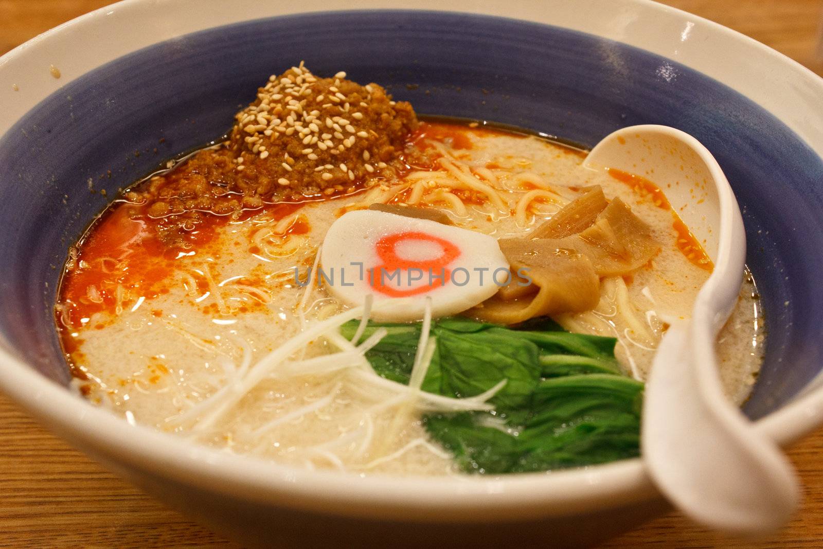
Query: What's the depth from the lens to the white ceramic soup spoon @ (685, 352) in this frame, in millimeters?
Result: 279 mm from the camera.
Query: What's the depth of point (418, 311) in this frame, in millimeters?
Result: 351 mm from the camera.
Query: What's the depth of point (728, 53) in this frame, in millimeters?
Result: 416 mm from the camera.
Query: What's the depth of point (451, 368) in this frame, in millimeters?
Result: 329 mm from the camera.
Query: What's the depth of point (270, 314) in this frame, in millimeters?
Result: 373 mm from the camera.
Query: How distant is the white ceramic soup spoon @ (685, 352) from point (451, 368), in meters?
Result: 0.085 m or so.
